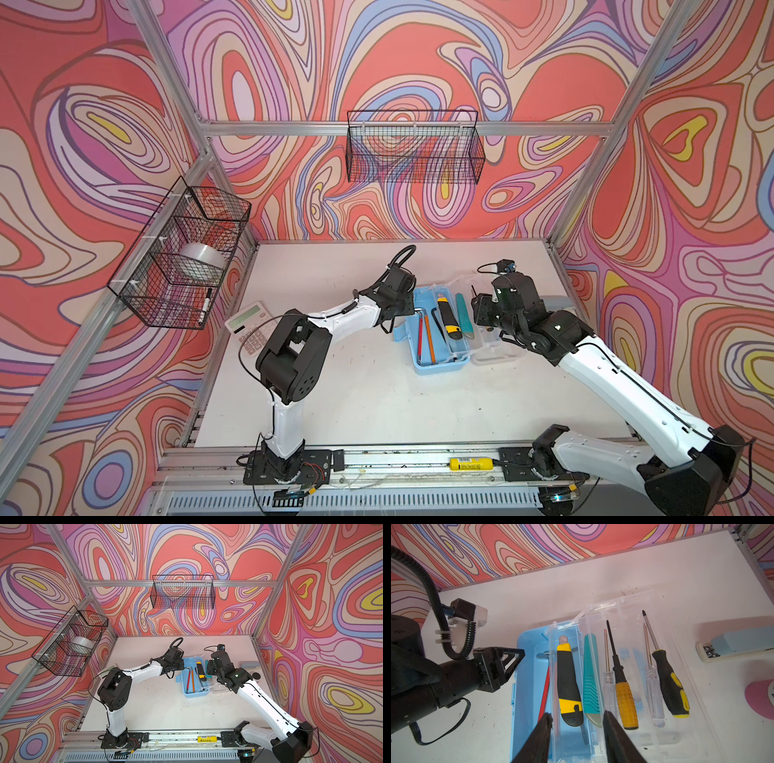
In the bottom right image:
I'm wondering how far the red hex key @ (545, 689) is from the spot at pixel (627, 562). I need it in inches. 17.3 in.
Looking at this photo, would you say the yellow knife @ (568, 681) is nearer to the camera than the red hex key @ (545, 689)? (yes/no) Yes.
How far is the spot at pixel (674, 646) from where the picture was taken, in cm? 30.8 cm.
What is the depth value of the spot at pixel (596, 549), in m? 0.478 m.
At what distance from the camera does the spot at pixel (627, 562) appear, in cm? 42.7 cm.
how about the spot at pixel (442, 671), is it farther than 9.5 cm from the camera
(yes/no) Yes.
